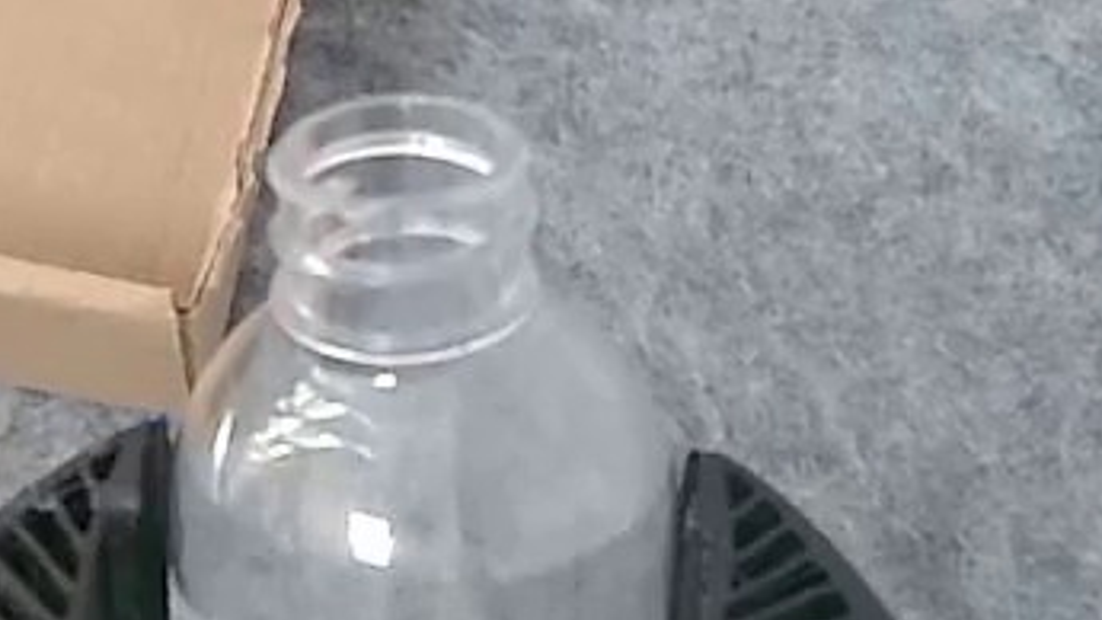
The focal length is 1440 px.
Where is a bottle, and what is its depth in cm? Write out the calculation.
Pixel: (429, 465)
Opposite edges: (177, 556), (665, 556)
Apparent size = 665 - 177 = 488 px
Actual size: about 4.4 cm
Depth = focal length * actual size / apparent size = 1440 * 4.4 / 488 = 13.0 cm
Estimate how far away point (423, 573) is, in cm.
12.4
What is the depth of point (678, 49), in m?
0.28
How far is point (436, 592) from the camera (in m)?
0.12
